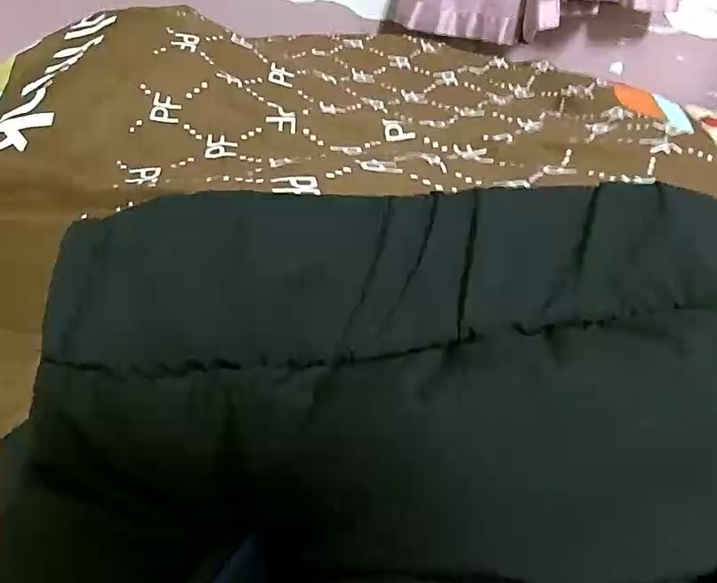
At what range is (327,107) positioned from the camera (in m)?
0.492

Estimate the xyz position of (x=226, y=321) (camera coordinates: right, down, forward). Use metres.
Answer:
(-0.031, 0.006, 0.125)

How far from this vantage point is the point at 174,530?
111 millimetres

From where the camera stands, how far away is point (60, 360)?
12.2cm

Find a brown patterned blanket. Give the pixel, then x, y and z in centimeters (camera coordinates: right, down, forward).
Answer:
(339, 117), at (-2.3, -15.7, 47.7)

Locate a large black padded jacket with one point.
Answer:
[499,402]

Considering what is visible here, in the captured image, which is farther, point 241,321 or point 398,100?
point 398,100

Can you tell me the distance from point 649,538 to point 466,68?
674mm

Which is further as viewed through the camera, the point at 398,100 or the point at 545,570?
the point at 398,100

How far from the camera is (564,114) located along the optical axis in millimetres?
558

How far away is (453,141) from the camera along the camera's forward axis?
469 millimetres

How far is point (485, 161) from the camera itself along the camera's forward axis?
16.50 inches

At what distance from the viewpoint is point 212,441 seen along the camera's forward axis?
0.111 m

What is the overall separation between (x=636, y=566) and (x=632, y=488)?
16 millimetres

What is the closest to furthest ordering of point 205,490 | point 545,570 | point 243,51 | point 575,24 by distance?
1. point 545,570
2. point 205,490
3. point 243,51
4. point 575,24

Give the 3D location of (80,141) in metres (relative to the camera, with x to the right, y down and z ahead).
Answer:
(-0.230, -0.125, 0.384)

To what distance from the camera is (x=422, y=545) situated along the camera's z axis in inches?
3.65

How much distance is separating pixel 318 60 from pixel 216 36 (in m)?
0.141
